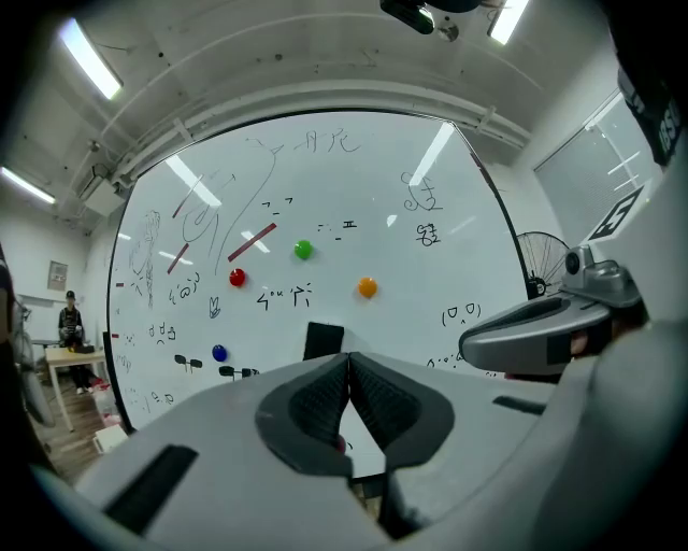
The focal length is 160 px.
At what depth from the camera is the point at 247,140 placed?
0.318 metres

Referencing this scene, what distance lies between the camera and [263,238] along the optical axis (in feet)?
0.880

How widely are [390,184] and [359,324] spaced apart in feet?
0.911

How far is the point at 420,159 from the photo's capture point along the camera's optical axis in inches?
12.75

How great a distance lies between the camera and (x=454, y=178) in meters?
0.320

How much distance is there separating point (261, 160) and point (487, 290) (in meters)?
0.563

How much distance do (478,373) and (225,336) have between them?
18.75 inches

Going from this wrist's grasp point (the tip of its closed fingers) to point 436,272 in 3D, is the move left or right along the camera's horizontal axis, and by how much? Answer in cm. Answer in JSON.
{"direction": "right", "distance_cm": 15.7}

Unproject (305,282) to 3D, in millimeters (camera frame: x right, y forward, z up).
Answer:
(-63, 257, -13)

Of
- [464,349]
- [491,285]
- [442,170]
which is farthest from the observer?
[442,170]

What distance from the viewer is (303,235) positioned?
0.892 feet

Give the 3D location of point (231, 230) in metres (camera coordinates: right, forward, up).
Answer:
(-0.217, 0.269, 0.084)

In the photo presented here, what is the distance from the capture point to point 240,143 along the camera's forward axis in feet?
1.037

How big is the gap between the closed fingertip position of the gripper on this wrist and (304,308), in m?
0.157

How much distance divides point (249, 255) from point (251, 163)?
23.4 cm

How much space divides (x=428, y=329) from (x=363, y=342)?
11.2cm

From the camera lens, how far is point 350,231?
27.6 cm

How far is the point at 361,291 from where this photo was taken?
0.248 meters

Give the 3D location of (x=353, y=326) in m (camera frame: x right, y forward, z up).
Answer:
(0.012, 0.247, -0.082)

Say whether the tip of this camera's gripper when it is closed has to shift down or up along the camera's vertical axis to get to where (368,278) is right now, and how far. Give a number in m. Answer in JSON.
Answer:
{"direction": "up", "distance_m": 0.047}

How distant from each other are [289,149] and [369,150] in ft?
0.607

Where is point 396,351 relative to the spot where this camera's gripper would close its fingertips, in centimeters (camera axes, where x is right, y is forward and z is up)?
(7.4, 13.1, -7.1)

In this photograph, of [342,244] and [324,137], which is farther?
[324,137]

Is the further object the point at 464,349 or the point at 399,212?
the point at 399,212

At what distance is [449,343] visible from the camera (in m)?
0.245

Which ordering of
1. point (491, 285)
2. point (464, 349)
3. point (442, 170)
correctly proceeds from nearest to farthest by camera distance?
point (464, 349)
point (491, 285)
point (442, 170)
